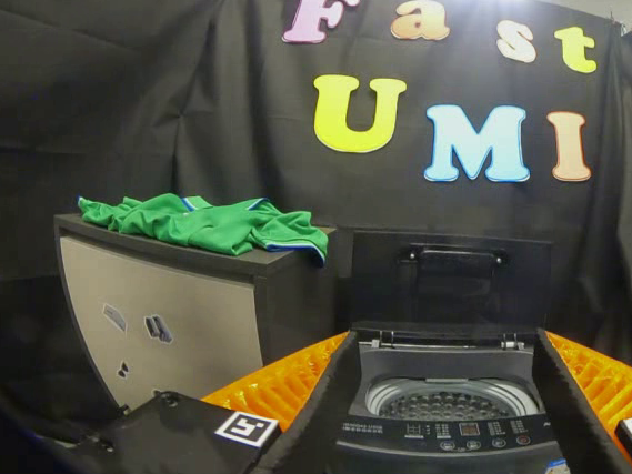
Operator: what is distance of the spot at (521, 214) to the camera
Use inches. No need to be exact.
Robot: About 41 inches.
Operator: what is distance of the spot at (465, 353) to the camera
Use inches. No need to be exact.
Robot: About 22 inches.
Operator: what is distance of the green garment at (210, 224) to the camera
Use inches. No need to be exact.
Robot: About 16 inches.
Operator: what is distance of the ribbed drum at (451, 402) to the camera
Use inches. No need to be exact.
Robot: About 21 inches.
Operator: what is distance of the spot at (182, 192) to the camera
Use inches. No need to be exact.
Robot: About 46 inches.
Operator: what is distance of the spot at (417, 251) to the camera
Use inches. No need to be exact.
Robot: About 23 inches.
